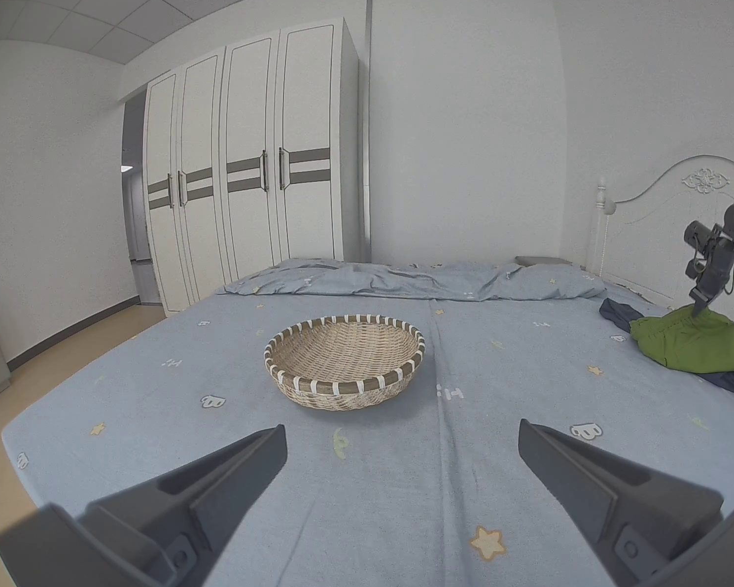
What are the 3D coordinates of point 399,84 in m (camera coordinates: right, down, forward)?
(0.186, -1.549, 1.568)

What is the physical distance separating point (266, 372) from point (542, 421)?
0.498m

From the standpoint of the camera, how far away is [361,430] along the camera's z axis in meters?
0.334

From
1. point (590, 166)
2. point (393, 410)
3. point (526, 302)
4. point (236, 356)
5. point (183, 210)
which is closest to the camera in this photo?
point (393, 410)

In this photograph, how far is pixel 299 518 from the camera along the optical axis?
0.211 meters

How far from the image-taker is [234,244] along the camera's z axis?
1549 mm

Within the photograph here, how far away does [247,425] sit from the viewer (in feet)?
1.139

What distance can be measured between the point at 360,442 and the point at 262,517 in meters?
0.153

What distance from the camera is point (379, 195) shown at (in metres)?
1.827

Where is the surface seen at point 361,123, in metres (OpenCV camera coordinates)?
(-0.072, -1.223, 1.663)

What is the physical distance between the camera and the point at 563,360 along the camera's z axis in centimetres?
44.2

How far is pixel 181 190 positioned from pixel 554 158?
106.32 inches

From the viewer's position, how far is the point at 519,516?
0.594ft

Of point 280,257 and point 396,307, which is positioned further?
point 280,257

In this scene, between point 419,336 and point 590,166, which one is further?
point 590,166

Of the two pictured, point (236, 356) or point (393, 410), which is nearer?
point (393, 410)

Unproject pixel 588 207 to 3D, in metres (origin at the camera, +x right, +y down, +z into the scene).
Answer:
(1.445, -0.598, 1.265)

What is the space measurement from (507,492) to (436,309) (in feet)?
1.940

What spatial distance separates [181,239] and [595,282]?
2417 mm

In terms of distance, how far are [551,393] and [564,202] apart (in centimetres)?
195.2

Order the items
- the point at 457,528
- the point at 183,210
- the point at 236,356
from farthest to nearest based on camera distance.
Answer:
the point at 183,210, the point at 236,356, the point at 457,528

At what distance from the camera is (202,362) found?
1.727 ft

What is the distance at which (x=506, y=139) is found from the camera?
1.549 m
